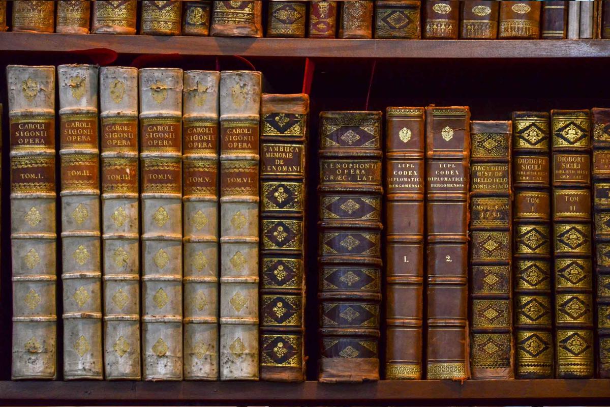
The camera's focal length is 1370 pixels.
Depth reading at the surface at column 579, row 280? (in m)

Depth: 1.81 meters.

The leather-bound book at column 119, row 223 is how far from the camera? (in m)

Depth: 1.77 meters.

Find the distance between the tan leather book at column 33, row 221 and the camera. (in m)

Depth: 1.77 meters.

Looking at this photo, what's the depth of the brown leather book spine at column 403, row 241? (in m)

Its depth is about 1.80 meters.

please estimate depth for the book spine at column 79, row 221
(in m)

I'd estimate 1.77 meters.

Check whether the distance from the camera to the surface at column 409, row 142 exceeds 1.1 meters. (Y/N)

Y.

